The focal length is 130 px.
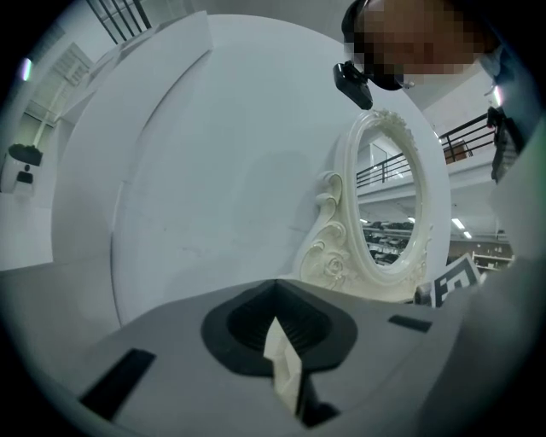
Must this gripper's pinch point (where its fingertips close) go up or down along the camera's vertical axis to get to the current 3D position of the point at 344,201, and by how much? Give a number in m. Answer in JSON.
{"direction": "up", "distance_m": 0.094}

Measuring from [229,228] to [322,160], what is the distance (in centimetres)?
34.2

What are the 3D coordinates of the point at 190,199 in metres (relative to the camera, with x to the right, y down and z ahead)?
(-0.237, -0.051, 0.328)

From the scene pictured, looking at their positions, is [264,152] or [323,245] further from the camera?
[264,152]

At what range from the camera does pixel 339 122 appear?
0.38 metres

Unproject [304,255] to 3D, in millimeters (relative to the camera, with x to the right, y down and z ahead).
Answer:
(71, 90, 287)

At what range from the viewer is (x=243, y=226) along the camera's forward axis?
0.34m

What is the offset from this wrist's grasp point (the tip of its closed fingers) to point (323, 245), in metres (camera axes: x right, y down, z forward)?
(0.115, 0.017, 0.191)

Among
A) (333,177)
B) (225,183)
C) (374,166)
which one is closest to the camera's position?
(333,177)

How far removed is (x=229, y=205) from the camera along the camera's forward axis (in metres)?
0.34

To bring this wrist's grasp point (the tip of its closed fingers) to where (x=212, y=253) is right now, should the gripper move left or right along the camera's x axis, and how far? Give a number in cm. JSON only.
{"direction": "left", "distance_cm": 17.6}

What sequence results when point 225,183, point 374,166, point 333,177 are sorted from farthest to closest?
1. point 374,166
2. point 225,183
3. point 333,177

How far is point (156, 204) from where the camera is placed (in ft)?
1.03

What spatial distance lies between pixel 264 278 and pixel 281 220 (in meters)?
0.17

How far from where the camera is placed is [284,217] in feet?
1.15

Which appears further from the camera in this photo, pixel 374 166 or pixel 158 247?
pixel 374 166

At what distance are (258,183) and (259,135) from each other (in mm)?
158

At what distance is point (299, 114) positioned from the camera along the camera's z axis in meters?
0.36

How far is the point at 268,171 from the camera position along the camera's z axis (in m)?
0.35

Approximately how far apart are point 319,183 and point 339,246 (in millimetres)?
176

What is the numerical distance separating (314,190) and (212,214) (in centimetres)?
29.8

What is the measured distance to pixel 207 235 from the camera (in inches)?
12.95

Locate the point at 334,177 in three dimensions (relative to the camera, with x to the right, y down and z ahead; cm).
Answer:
(15.4, -9.8, 29.8)

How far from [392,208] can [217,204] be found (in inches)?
187.80

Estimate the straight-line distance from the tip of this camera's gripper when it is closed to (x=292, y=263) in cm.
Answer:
25.3

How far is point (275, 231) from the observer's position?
347 millimetres
